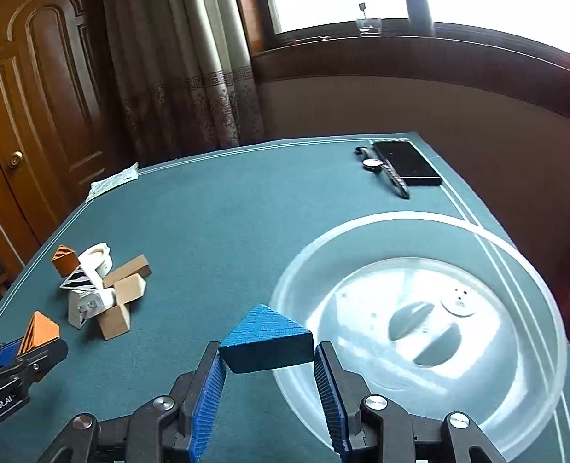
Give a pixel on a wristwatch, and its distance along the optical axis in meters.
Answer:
(384, 170), 0.389 meters

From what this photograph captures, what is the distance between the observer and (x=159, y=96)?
0.924 metres

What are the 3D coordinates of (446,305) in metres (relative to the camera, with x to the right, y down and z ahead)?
(0.132, 0.055, 0.198)

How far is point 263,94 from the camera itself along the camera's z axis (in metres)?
0.915

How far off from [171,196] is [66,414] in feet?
1.219

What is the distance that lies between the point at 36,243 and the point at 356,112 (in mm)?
1364

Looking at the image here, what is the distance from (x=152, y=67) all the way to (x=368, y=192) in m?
0.974

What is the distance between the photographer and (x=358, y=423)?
0.065 meters

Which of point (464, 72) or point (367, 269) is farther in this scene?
point (464, 72)

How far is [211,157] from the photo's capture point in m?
0.584

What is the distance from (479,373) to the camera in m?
0.146

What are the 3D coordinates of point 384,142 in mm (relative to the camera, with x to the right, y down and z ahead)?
(183, -168, 488)

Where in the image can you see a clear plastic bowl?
(515, 393)

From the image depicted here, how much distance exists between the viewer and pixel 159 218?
0.398m

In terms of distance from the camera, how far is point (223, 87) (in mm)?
849

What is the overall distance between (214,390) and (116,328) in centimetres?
19.5

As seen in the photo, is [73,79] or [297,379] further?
[73,79]

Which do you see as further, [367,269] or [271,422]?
[367,269]

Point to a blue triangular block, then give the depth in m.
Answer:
(266, 338), 0.109 m

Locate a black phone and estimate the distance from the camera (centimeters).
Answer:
(407, 163), 40.4 centimeters

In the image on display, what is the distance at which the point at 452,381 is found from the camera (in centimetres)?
14.8
